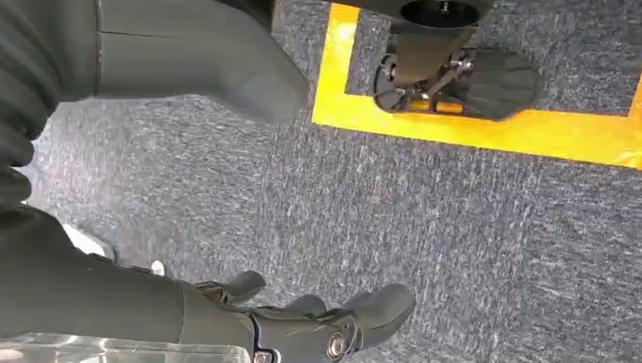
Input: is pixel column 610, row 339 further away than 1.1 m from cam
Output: no
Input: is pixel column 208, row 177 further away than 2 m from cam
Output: no
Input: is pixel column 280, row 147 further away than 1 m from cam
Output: no
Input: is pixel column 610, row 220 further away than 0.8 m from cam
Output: no
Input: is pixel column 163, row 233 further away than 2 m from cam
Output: no
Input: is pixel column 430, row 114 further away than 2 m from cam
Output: no
